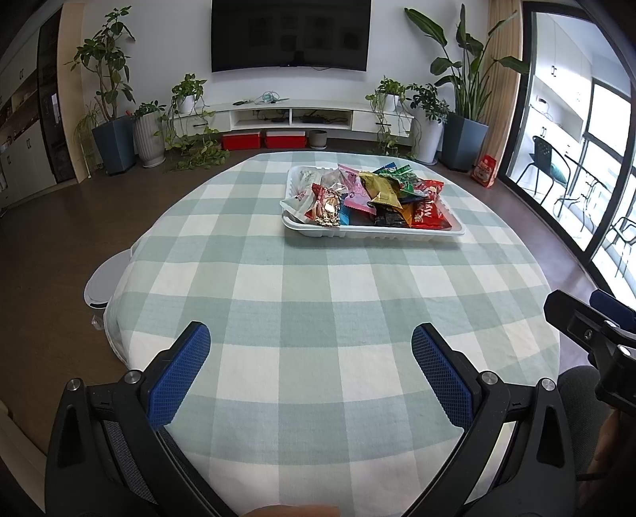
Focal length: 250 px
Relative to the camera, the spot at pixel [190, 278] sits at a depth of 10 inches.
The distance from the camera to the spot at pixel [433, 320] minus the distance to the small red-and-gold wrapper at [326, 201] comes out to -3 inches.
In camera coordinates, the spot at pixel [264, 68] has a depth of 64 inches.
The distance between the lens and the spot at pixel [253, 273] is 11 inches.
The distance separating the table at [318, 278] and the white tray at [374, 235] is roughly 4 inches.
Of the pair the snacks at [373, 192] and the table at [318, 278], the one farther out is the snacks.
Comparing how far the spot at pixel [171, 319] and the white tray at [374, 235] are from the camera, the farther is the white tray at [374, 235].
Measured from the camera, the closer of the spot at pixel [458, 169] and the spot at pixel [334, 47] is the spot at pixel [334, 47].
